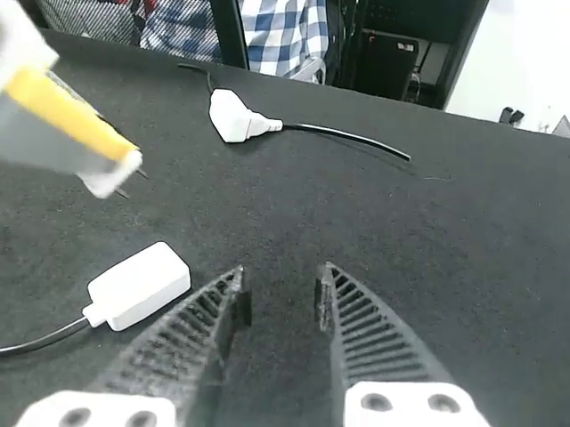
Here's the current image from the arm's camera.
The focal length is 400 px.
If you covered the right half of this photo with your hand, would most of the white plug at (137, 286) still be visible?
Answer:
yes
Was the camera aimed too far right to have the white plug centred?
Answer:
yes
